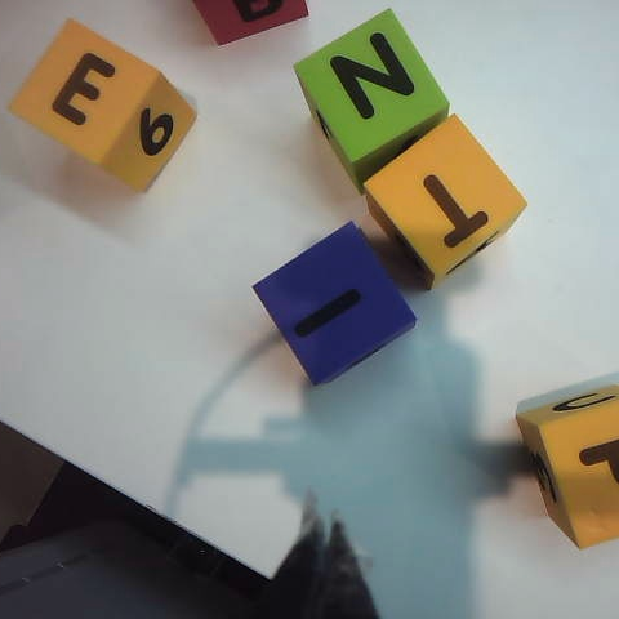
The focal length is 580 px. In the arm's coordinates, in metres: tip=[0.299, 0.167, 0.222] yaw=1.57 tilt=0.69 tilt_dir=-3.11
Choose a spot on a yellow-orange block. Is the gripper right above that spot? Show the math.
Yellow-orange block: at (611, 463)
Where the gripper would land: (378, 440)
Error right in the image ≈ 0.095 m
Error up in the image ≈ -0.003 m
Image right, in the arm's axes = (cos(yaw), sin(yaw)) = (cos(1.57), sin(1.57)) = (0.001, 1.000)
Image up, in the arm's axes = (-sin(yaw), cos(yaw)) = (-1.000, 0.001)
Move = error right × image right + error up × image up = 0.095 × (0.001, 1.000) + (-0.003) × (-1.000, 0.001) = (0.003, 0.095) m
Target = tip + move = (0.299, 0.167) + (0.003, 0.095) = (0.302, 0.262) m
Length of the move = √(0.003² + 0.095²) = 0.095 m
Lined up (within 0.02 m)? 0.095 ≥ 0.02, so no
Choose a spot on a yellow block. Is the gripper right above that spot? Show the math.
Yellow block: at (102, 105)
Where the gripper would land: (378, 440)
Error right in the image ≈ -0.120 m
Error up in the image ≈ 0.146 m
Image right, in the arm's axes = (cos(yaw), sin(yaw)) = (cos(1.57), sin(1.57)) = (0.001, 1.000)
Image up, in the arm's axes = (-sin(yaw), cos(yaw)) = (-1.000, 0.001)
Move = error right × image right + error up × image up = -0.120 × (0.001, 1.000) + 0.146 × (-1.000, 0.001) = (-0.146, -0.120) m
Target = tip + move = (0.299, 0.167) + (-0.146, -0.120) = (0.153, 0.047) m
Length of the move = √((-0.146)² + (-0.120)²) = 0.189 m
Lined up (within 0.02 m)? 0.189 ≥ 0.02, so no
